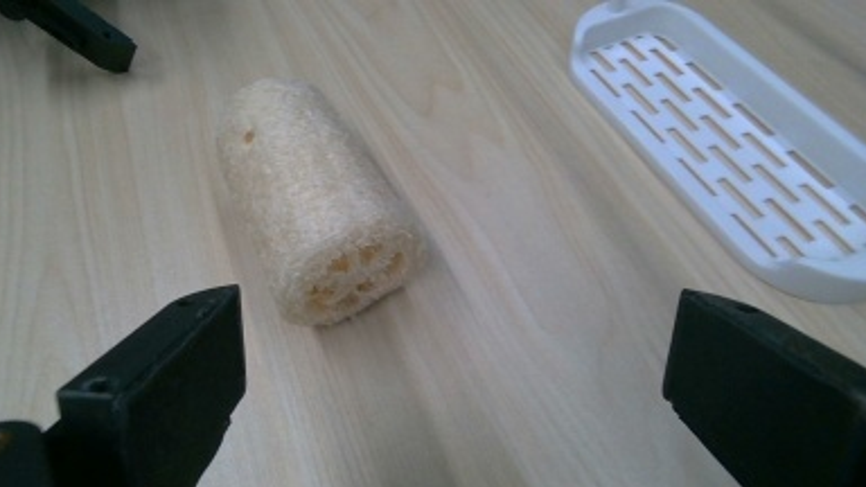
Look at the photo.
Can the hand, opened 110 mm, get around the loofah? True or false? true
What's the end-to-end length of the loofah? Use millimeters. 87 mm
